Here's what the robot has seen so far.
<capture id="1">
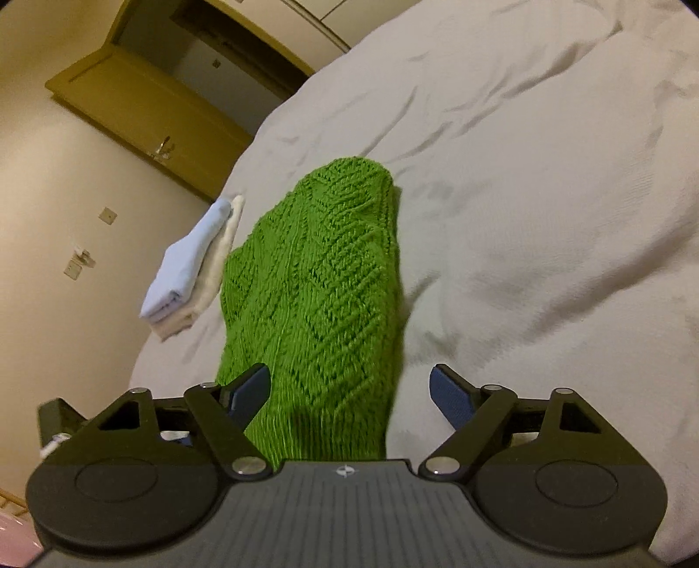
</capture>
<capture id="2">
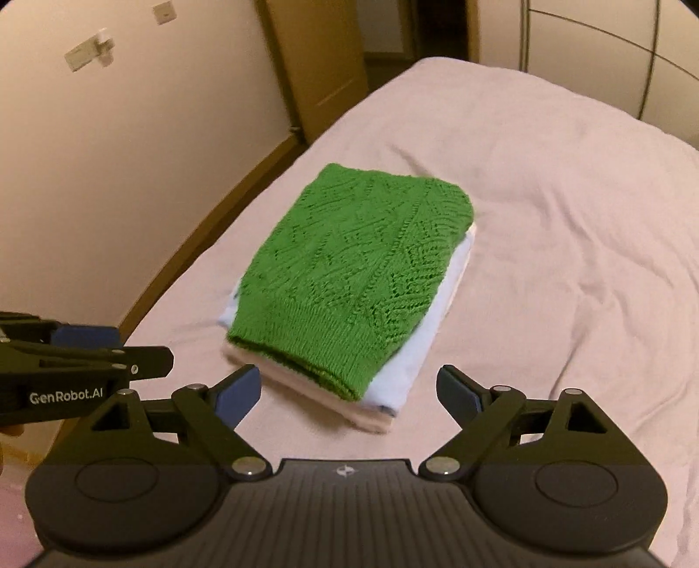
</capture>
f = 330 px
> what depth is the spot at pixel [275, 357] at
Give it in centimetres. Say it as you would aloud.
thirty centimetres
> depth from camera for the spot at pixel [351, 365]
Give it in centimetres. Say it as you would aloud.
twenty-eight centimetres
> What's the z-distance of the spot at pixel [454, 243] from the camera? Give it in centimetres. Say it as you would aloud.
thirty-six centimetres
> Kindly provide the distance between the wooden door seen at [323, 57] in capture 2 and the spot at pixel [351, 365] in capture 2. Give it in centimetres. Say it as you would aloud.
one hundred seventy-seven centimetres
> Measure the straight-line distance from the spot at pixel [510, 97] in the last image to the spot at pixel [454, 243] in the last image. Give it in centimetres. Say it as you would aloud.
sixty-three centimetres
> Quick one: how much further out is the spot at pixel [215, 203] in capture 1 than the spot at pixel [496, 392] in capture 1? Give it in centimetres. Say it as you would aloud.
fifty-six centimetres
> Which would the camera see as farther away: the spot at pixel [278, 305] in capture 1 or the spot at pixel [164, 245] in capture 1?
the spot at pixel [164, 245] in capture 1
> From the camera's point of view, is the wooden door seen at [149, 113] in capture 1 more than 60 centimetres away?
yes
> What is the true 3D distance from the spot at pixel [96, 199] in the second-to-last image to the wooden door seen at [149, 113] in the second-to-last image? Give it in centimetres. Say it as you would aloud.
sixty-three centimetres
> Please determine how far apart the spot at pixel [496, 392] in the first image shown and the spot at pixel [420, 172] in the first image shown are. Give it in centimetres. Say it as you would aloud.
twenty-four centimetres
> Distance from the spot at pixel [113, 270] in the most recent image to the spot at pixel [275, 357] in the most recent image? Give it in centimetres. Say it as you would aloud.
one hundred twelve centimetres
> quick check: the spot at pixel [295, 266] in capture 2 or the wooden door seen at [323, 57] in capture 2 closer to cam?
the spot at pixel [295, 266] in capture 2
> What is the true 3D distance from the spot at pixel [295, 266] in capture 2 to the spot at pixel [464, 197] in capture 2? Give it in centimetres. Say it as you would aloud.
twenty-two centimetres
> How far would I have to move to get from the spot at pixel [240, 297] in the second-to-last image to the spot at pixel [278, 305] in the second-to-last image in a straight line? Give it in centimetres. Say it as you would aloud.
eleven centimetres
